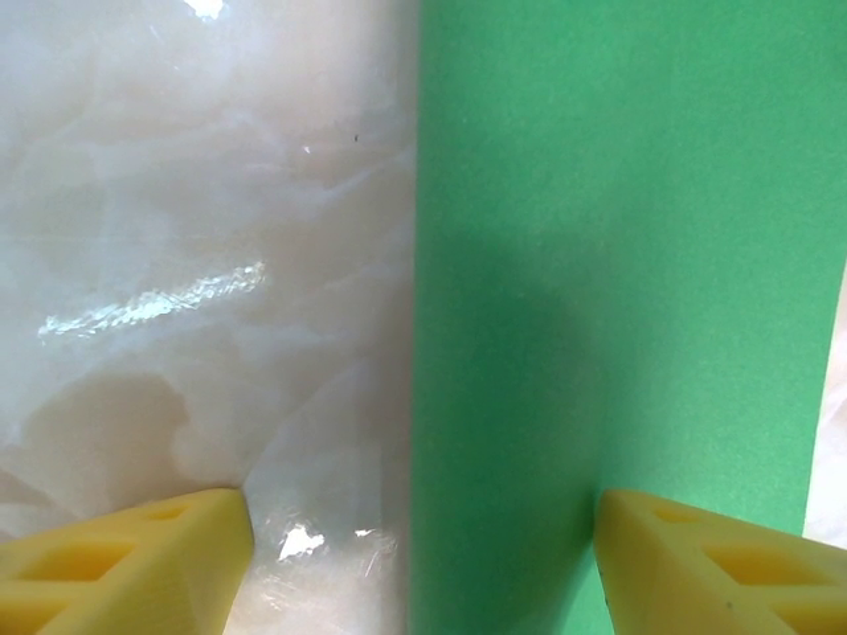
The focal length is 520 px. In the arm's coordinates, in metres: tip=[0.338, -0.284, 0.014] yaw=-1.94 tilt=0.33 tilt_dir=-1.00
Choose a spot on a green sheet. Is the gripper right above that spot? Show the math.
Green sheet: at (633, 179)
Where the gripper would land: (418, 510)
Error right in the image ≈ 0.035 m
Error up in the image ≈ 0.059 m
Image right, in the arm's axes = (cos(yaw), sin(yaw)) = (cos(-1.94), sin(-1.94)) = (-0.361, -0.933)
Image up, in the arm's axes = (-sin(yaw), cos(yaw)) = (0.933, -0.361)
Move = error right × image right + error up × image up = 0.035 × (-0.361, -0.933) + 0.059 × (0.933, -0.361) = (0.042, -0.054) m
Goal = tip + move = (0.338, -0.284) + (0.042, -0.054) = (0.380, -0.338) m
Distance to move = √(0.042² + (-0.054)²) = 0.068 m
Lined up (within 0.02 m)? 0.068 ≥ 0.02, so no
